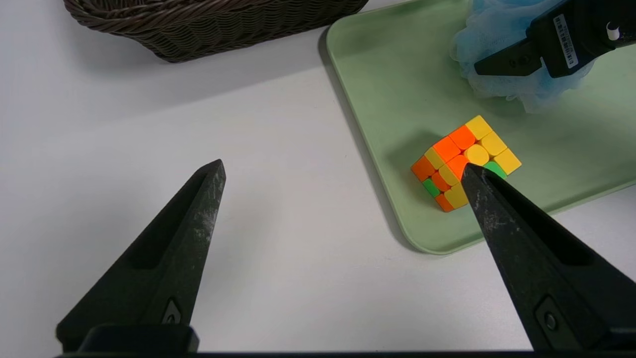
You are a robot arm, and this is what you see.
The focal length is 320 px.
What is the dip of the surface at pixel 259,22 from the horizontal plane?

~73°.

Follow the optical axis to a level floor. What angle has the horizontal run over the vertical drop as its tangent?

~17°.

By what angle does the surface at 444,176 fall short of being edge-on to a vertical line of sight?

~1°.

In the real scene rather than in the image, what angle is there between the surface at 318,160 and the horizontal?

~0°.

